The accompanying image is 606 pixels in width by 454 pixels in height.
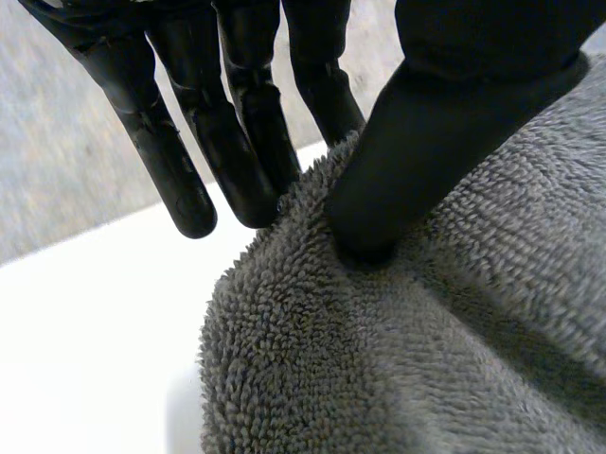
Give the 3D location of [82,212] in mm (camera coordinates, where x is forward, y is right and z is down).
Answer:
(490, -293, -24)

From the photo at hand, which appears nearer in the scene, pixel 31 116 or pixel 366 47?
pixel 31 116

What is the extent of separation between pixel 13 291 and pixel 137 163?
20.8 cm

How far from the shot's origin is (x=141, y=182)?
51.1cm

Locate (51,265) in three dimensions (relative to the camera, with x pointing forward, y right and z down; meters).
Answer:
(0.438, -0.300, 0.042)

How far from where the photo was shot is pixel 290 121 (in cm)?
58.2

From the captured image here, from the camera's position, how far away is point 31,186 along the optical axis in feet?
1.49

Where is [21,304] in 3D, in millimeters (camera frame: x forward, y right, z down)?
(380, -292, 77)

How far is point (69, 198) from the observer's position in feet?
1.57

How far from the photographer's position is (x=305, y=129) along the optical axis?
0.60 m

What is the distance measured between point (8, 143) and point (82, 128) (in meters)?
0.08

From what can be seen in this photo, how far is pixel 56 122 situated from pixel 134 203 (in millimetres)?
133

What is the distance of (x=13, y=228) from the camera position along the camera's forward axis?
1.513ft

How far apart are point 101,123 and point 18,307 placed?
23.6 centimetres

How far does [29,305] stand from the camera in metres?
0.38

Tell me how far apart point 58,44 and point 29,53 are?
0.03 meters

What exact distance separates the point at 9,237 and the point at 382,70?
1.956 ft

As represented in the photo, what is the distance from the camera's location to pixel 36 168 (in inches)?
17.80

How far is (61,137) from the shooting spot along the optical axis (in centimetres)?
45.3
